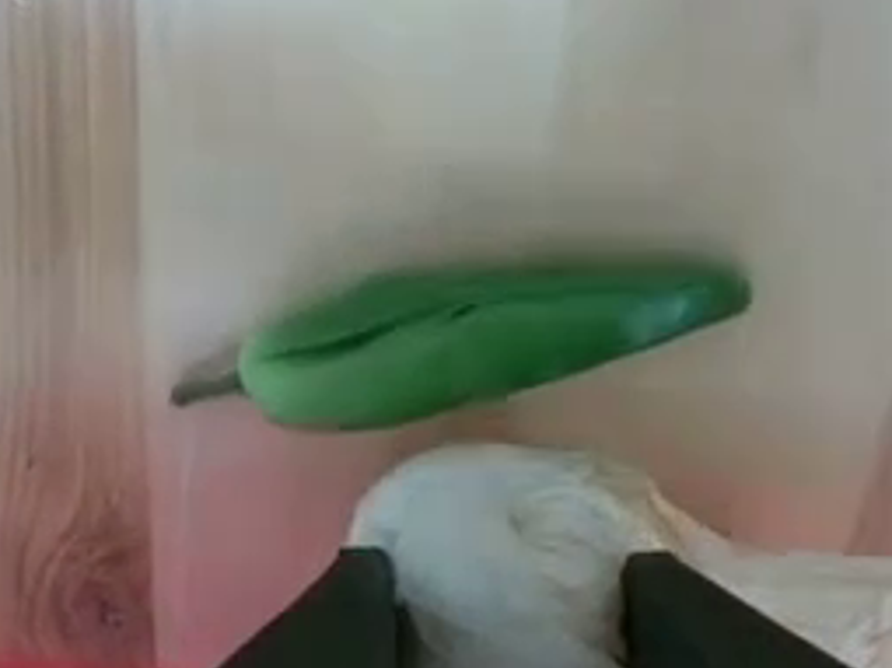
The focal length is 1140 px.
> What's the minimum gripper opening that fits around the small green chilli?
1.5 cm
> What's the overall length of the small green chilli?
6.2 cm
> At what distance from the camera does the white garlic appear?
10.3 cm
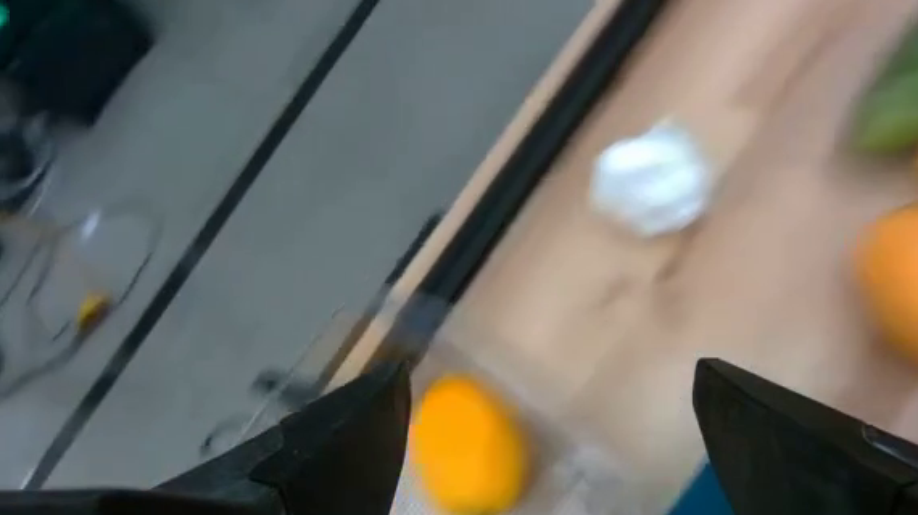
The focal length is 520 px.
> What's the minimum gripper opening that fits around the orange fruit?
5.6 cm
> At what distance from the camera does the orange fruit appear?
24.6 cm
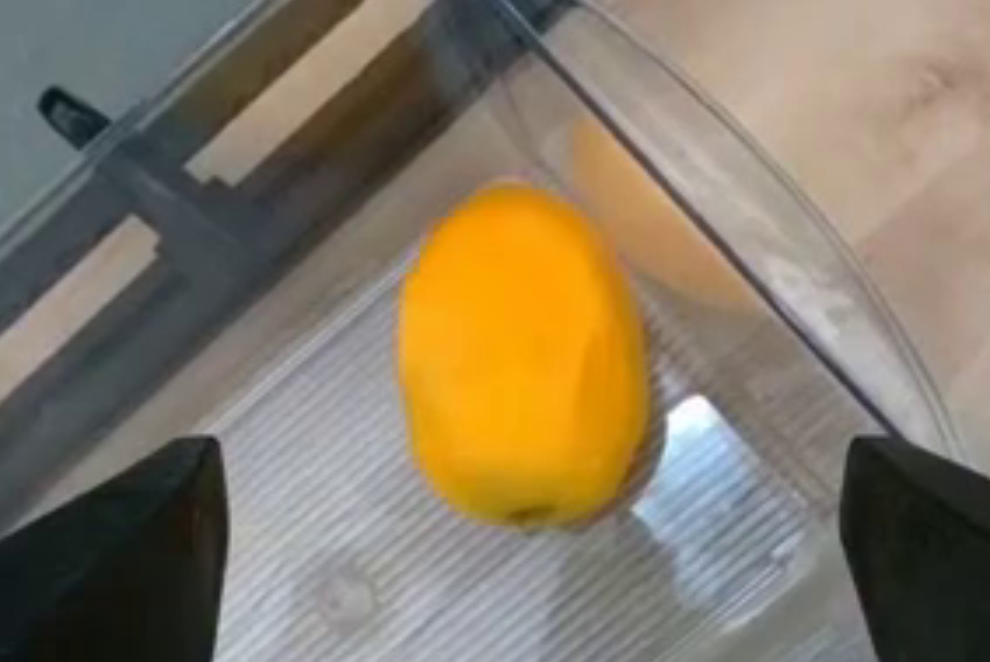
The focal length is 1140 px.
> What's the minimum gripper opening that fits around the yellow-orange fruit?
5.3 cm
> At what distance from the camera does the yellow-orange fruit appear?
22.8 cm
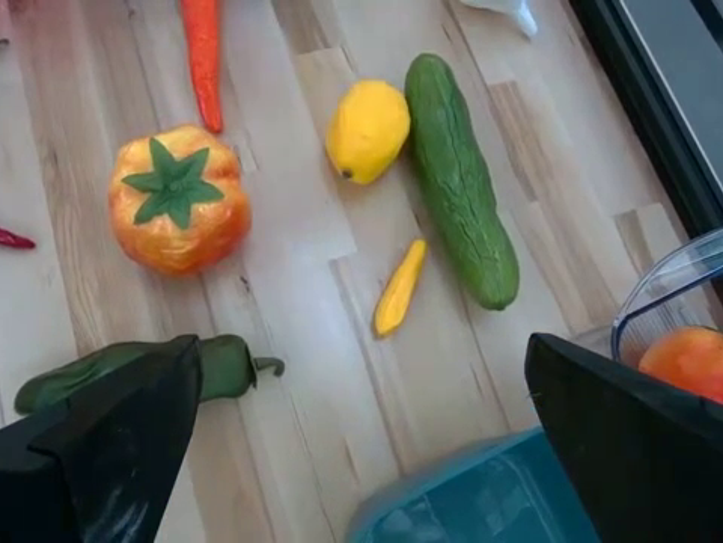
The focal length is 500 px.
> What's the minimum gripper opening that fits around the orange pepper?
6.6 cm
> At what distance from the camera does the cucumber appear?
29.1 cm
